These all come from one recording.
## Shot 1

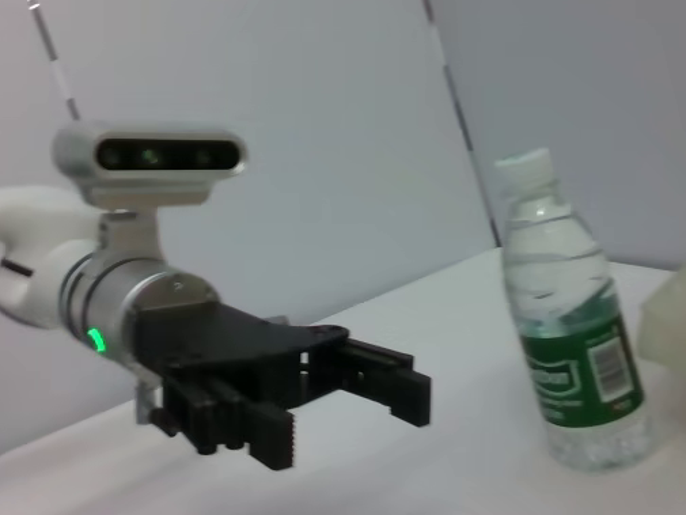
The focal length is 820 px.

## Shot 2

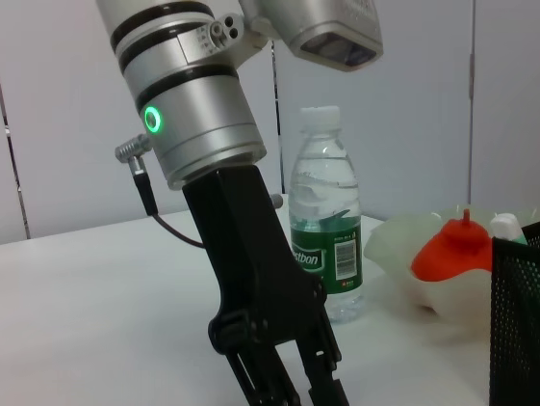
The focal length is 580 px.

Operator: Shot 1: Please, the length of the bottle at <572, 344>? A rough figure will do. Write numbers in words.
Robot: Eighteen centimetres
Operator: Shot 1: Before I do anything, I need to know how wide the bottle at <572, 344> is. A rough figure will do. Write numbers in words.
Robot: Six centimetres
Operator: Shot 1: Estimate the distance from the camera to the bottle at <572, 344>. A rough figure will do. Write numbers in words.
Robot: Forty-four centimetres
